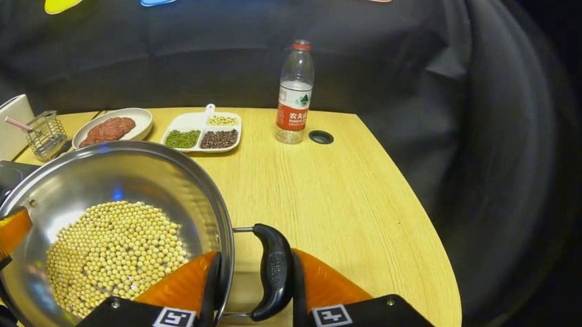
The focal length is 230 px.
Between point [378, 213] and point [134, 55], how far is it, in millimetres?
692 millimetres

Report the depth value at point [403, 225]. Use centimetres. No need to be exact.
30 centimetres

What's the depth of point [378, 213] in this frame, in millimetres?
313 millimetres

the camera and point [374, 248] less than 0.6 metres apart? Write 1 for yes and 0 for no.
1

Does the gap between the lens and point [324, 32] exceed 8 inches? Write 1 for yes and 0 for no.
1

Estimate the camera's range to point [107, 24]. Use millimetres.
324 millimetres

